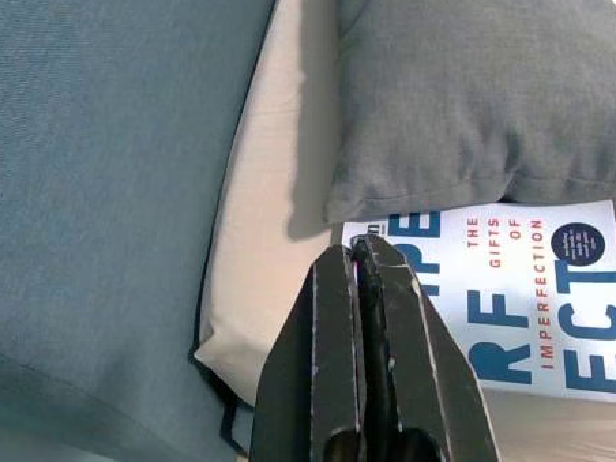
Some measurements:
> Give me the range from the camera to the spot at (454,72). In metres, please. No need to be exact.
about 0.38 m
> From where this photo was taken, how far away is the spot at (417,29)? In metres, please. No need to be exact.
about 0.40 m
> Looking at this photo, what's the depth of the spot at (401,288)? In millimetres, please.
about 85 mm
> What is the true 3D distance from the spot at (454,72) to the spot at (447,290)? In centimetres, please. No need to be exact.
about 16 cm
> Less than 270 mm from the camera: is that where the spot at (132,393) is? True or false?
false
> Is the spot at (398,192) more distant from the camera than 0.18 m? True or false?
true
